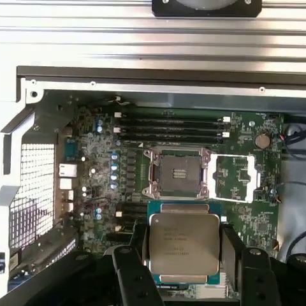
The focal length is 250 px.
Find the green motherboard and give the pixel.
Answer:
(103, 168)

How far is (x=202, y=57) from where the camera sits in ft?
1.221

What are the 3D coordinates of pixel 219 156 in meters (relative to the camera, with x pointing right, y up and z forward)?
(0.092, -0.004, 0.349)

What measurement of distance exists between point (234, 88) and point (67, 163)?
0.769 ft

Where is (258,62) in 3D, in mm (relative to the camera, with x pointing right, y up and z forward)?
(155, 135, 366)

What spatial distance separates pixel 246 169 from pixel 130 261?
0.287 m

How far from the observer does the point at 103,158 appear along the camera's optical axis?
14.28 inches

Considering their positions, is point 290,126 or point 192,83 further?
point 290,126

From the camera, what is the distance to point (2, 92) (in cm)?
21.6

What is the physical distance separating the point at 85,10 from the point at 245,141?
307 millimetres

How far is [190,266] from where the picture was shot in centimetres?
15.3

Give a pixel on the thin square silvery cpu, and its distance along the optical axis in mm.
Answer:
[183, 243], 153 mm

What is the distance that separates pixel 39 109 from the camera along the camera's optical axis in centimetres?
23.6

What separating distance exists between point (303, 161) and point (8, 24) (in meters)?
0.490

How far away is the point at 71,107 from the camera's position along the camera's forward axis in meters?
0.307

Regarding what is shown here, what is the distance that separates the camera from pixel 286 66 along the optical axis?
364 millimetres

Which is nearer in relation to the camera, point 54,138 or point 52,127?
point 52,127

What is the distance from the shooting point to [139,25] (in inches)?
14.91
